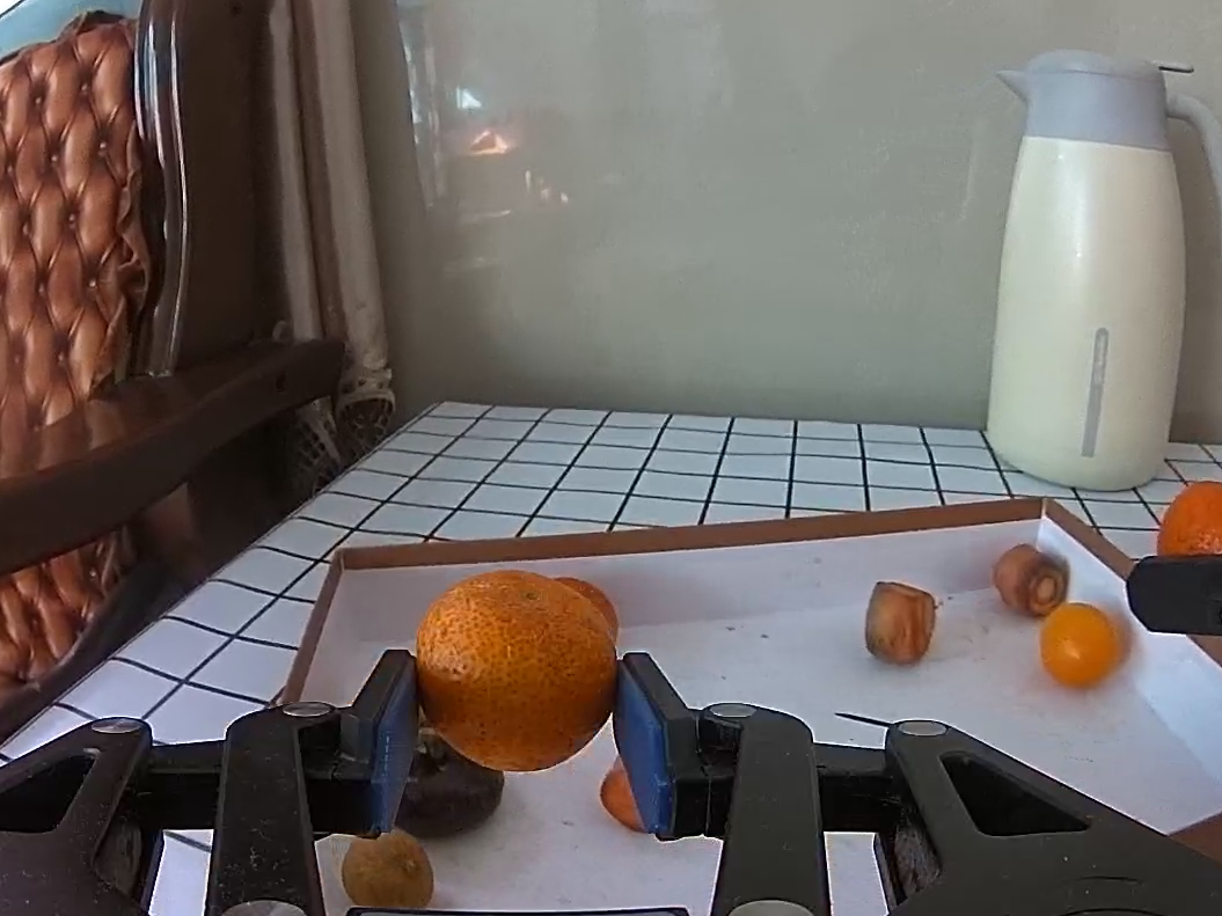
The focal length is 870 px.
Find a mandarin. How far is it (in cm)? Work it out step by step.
Pixel: (516, 654)
Endpoints: (511, 569), (521, 772)
Span in the image = √((521 - 511)² + (772 - 569)²) = 203 px
Physical span ≈ 3.6 cm
Distance = focal length · physical span / span in the image = 870 · 3.6 / 203 = 15.4 cm
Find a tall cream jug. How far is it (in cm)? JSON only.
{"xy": [1088, 303], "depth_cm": 43.6}
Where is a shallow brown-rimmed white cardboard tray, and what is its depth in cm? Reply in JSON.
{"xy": [753, 613], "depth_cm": 37.3}
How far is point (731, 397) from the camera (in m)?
0.681
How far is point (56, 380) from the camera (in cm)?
58.7
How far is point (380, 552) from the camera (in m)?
0.364
